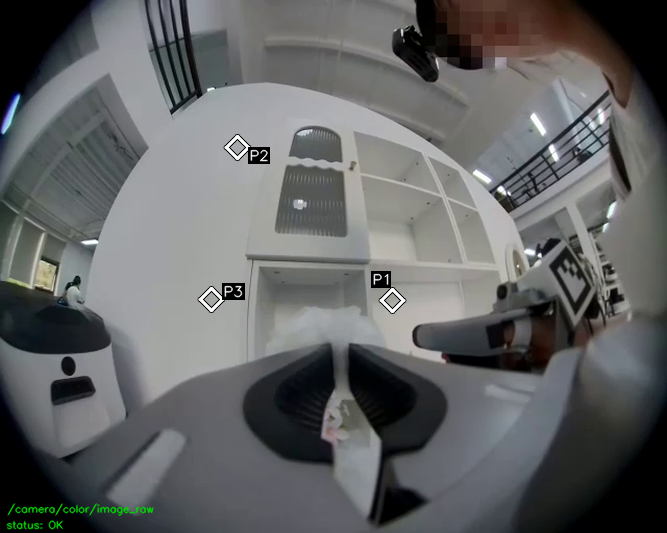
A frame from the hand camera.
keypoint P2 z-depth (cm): 71.9
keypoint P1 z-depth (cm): 65.0
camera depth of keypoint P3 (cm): 49.6
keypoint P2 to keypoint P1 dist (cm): 120.8
